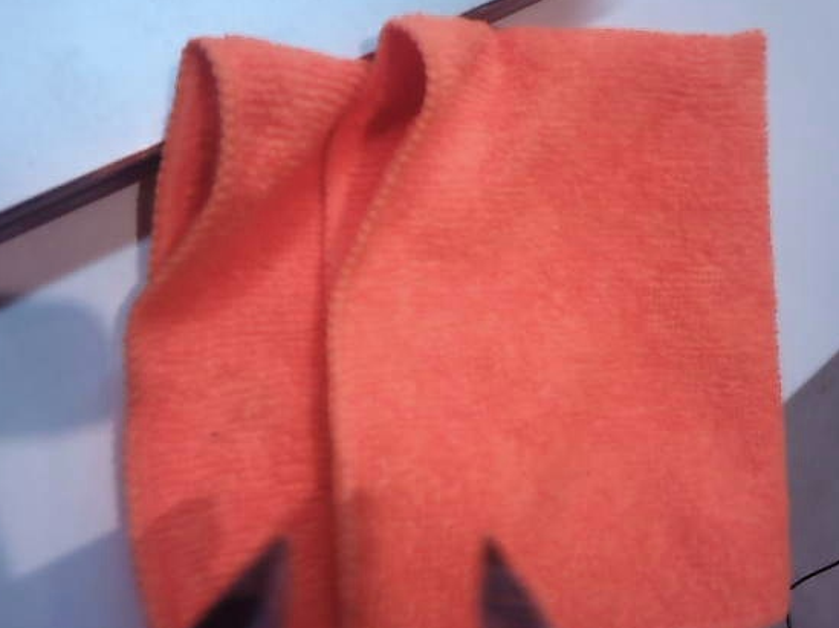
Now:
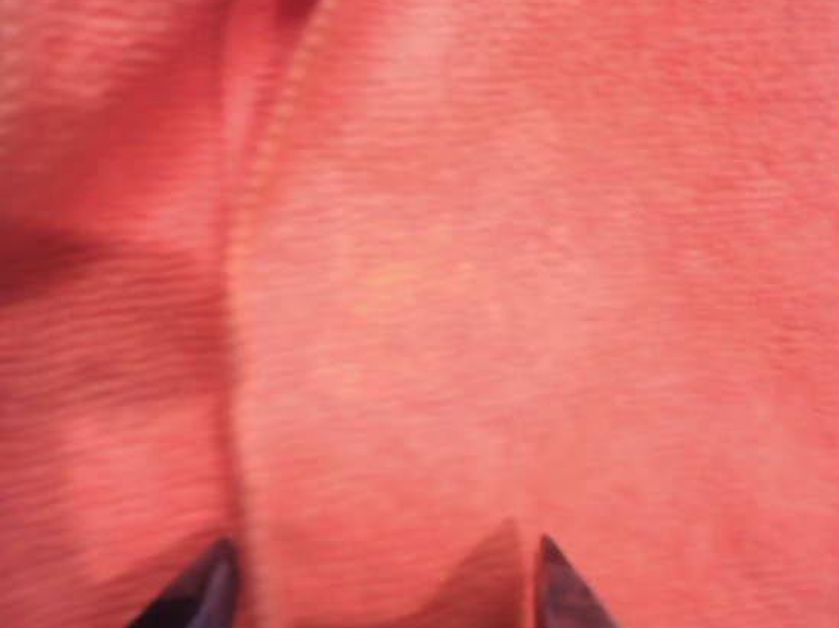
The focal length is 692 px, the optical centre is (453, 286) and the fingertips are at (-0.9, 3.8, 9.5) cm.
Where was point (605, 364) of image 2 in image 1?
[589, 395]
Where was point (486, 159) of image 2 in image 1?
[507, 240]
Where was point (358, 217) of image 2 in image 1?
[417, 276]
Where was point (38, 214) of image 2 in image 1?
[217, 263]
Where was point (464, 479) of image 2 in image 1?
[486, 471]
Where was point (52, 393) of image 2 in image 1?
[202, 388]
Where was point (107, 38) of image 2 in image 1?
[276, 152]
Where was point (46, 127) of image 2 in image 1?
[237, 208]
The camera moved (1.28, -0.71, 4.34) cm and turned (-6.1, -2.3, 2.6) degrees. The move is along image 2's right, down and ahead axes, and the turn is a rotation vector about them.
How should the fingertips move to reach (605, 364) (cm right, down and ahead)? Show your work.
Match in image 1: (589, 395)
Lens distortion: small
Corrected for the turn = (589, 395) rotated by (6.1, 2.3, -2.6) degrees = (620, 314)
Parallax in y = 314 - 364 = -50 px
Pixels from centre = 314 - 286 = 28 px
Depth = (focal length · move down - pixels from centre · move ahead) / parallax = (692 · (-0.71) - 28 · 4.34) / (-50) = (-491.32 - 121.52) / (-50) = -612.84 / (-50) = 12.3 cm
Right of the camera = (x - centre x) · depth / focal length = (605 - 453) · 12.3 / 692 = 2.7 cm
Down from the camera = (y - centre y) · depth / focal length = (364 - 286) · 12.3 / 692 = 1.4 cm
From the fingertips = (right, down, depth) - fingertips = (2.7, 1.4, 12.3) - (-0.9, 3.8, 9.5) = (3.6, -2.4, 2.8) cm
Is that point where the fingertips would close? no
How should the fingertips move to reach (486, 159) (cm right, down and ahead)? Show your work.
Match in image 1: (507, 240)
Lens distortion: small
Corrected for the turn = (507, 240) rotated by (6.1, 2.3, -2.6) degrees = (532, 162)
Parallax in x = 532 - 486 = 46 px
Pixels from centre = 532 - 453 = 79 px
Depth = (focal length · move right - pixels from centre · move ahead) / parallax = (692 · 1.28 - 79 · 4.34) / 46 = (885.76 - 342.86) / 46 = 542.9 / 46 = 11.8 cm
Right of the camera = (x - centre x) · depth / focal length = (486 - 453) · 11.8 / 692 = 0.6 cm
Down from the camera = (y - centre y) · depth / focal length = (159 - 286) · 11.8 / 692 = -2.2 cm
From the fingertips = (right, down, depth) - fingertips = (0.6, -2.2, 11.8) - (-0.9, 3.8, 9.5) = (1.5, -6.0, 2.3) cm
Is that point where the fingertips would close? no
